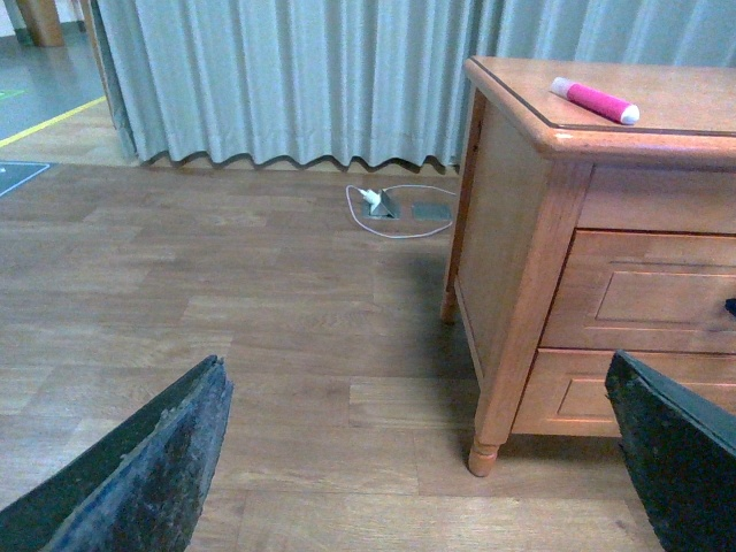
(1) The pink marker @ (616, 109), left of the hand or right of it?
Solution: right
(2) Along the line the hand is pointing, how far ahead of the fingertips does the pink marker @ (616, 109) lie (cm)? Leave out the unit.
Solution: 32.5
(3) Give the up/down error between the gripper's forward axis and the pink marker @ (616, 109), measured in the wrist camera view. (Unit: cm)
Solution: 0.4 up
